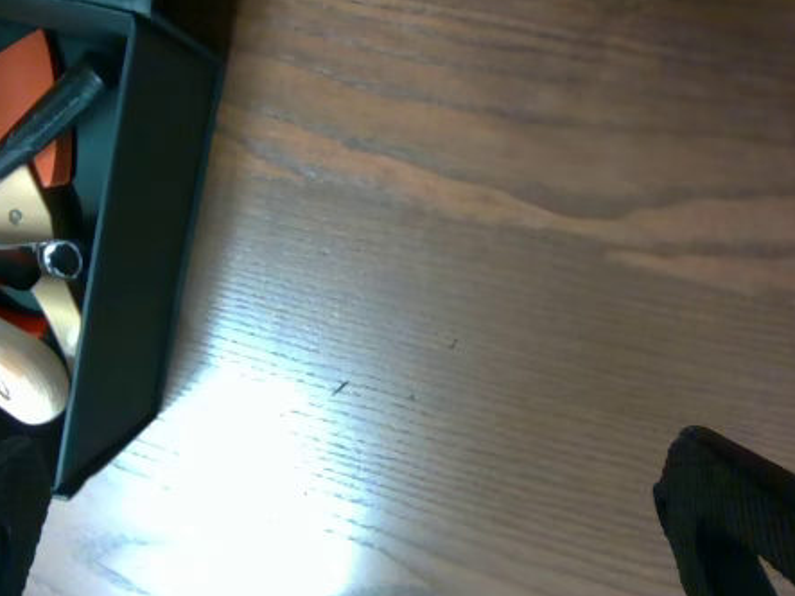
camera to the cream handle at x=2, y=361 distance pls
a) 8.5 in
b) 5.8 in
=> a
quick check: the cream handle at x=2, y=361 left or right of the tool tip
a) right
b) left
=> b
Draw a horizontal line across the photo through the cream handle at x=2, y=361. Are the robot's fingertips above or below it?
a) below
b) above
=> a
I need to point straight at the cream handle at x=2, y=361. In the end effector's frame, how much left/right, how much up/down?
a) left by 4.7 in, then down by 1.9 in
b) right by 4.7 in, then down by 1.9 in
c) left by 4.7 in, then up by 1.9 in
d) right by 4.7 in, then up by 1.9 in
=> a
